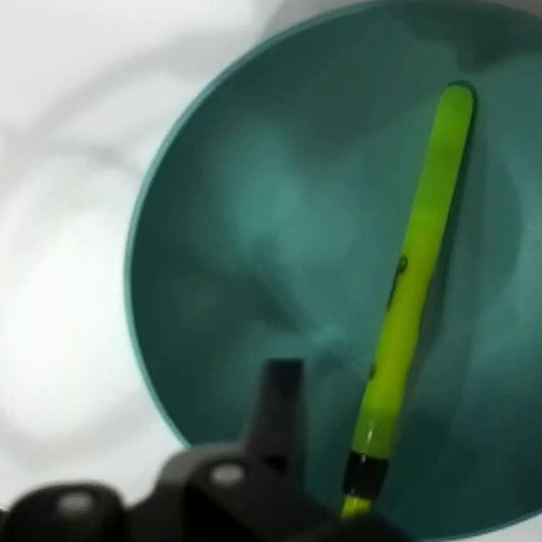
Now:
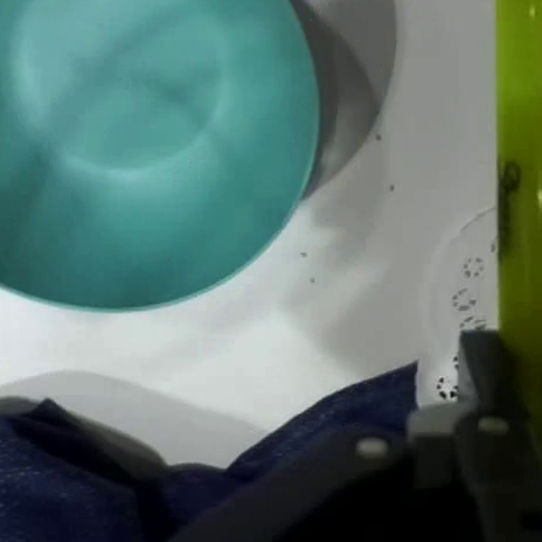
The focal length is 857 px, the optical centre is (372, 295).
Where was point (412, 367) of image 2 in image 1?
out of view
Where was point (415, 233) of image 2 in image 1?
out of view
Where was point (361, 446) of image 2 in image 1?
on the gripper
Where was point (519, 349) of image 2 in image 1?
on the gripper
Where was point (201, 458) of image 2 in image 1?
out of view
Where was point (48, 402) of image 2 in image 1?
out of view
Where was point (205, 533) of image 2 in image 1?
on the gripper
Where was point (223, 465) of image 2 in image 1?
out of view
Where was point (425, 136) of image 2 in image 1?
out of view
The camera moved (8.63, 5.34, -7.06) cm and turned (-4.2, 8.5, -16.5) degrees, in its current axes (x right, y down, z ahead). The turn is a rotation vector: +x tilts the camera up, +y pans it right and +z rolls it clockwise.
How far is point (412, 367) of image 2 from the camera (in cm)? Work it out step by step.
Match in image 1: out of view, so can't triangulate
Depth ≈ 46.4 cm
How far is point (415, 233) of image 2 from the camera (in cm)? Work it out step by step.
Match in image 1: out of view, so can't triangulate
Depth ≈ 42.9 cm
